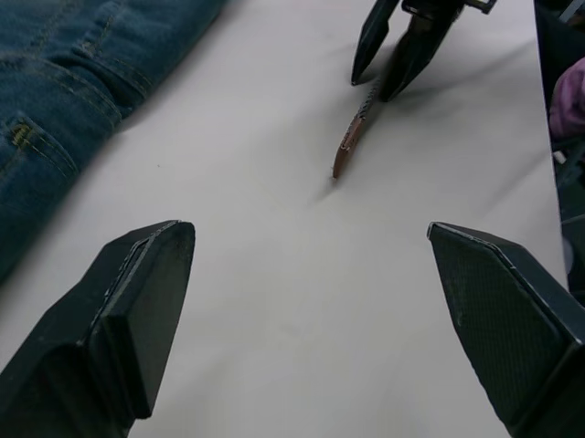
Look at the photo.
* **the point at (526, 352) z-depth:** 0.063 meters
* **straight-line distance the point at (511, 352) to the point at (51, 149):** 0.238 meters
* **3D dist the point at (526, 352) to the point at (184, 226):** 0.079 meters
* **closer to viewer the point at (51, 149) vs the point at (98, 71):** The point at (51, 149)
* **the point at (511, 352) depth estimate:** 0.066 meters
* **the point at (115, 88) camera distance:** 0.244 meters
